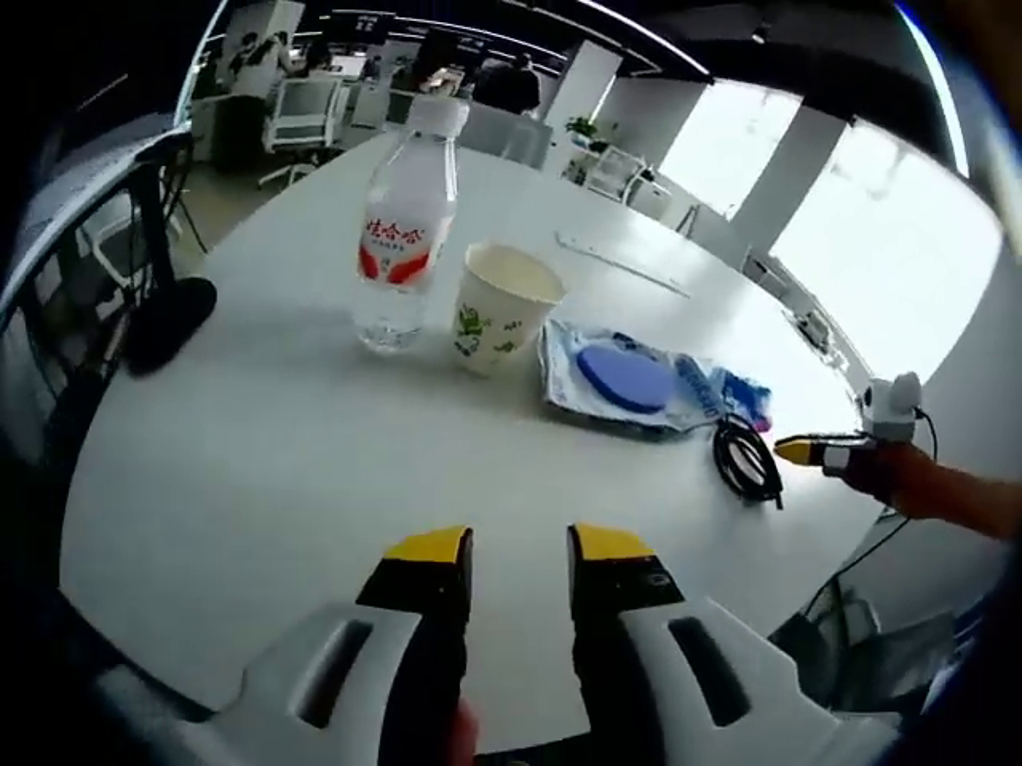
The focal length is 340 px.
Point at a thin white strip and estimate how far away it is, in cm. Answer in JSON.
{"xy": [621, 262], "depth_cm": 55.3}
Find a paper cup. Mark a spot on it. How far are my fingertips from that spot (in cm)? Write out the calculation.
Where the fingertips would meet: at (514, 510), depth ~ 12.4 cm
Paper cup: at (499, 307), depth ~ 20.6 cm
Ahead = object depth - fingertip depth = 20.6 - 12.4 = 8.2 cm
Right of the fingertips ~ -1.1 cm
Down from the fingertips ~ -9.6 cm
Straight-line distance = sqrt(ahead**2 + right**2 + down**2) = sqrt(8.2**2 + (-1.1)**2 + (-9.6)**2) = 12.7 cm
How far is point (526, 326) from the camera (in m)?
0.22
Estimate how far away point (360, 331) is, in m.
0.23
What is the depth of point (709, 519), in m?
0.24
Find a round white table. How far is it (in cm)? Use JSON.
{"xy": [289, 463], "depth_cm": 15.5}
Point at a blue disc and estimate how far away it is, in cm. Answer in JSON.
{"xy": [621, 375], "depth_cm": 30.2}
